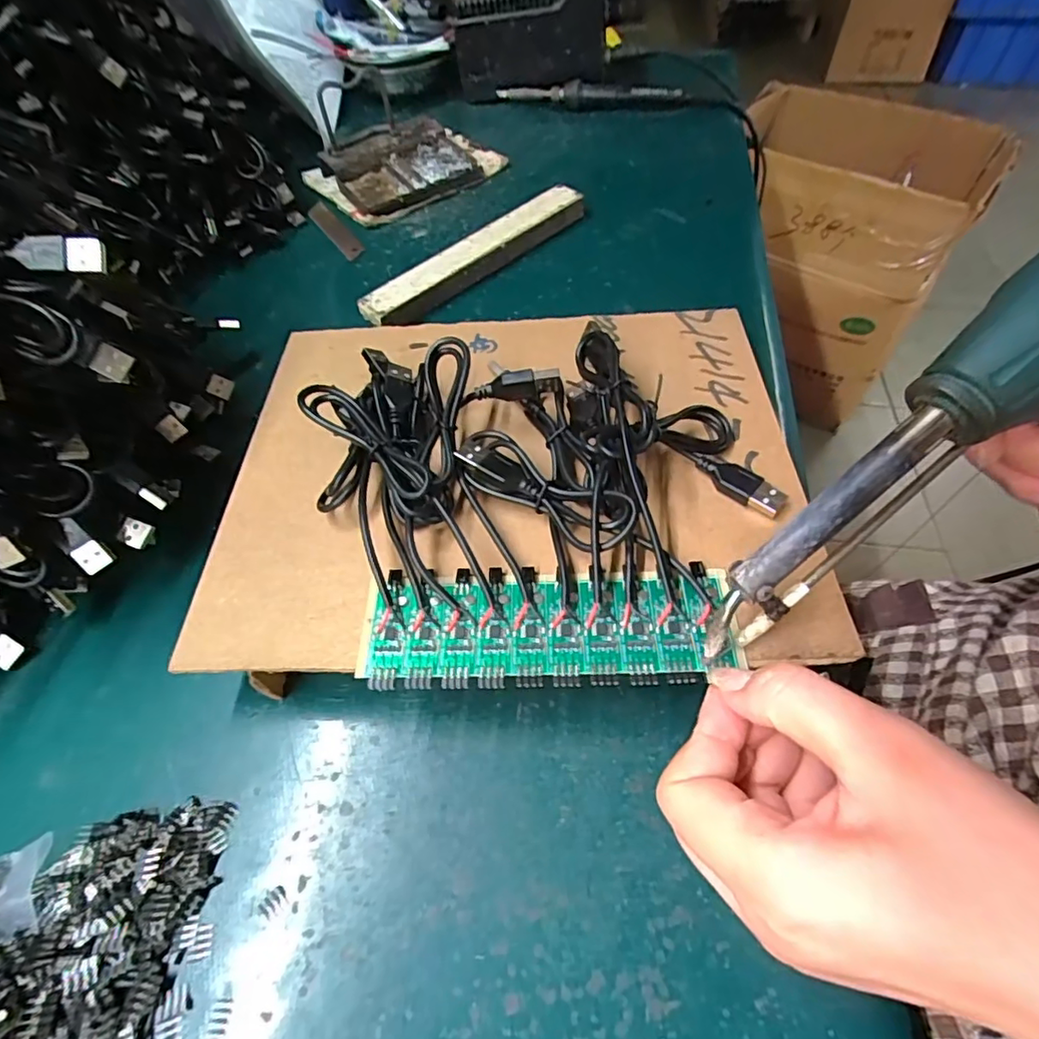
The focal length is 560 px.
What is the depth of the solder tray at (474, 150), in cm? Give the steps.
Endpoints: (329, 202), (499, 152)
True size ~ 15.6 cm
Size in pixels = sqrt((499 - 329)**2 + (202 - 152)**2) = 177 px
Distance from the camera = focal length * true size / size in pixels = 560 * 15.6 / 177 = 49.4 cm
